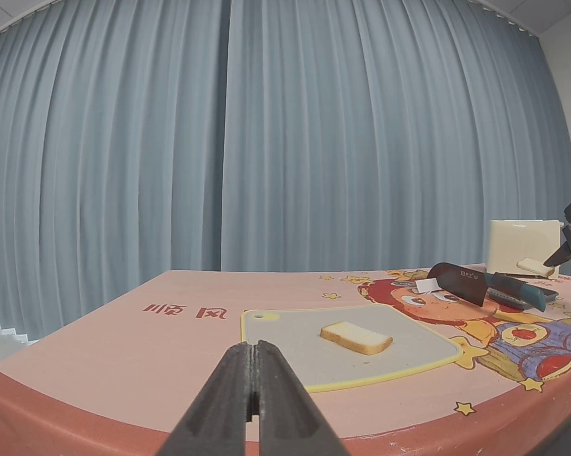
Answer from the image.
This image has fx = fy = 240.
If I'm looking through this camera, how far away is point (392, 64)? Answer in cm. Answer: 126.0 centimetres
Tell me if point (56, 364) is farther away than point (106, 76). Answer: no
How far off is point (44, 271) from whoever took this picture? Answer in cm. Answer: 101.4 centimetres
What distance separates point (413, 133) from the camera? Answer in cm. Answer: 126.5 centimetres
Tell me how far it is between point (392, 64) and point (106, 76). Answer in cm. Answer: 174.2 centimetres
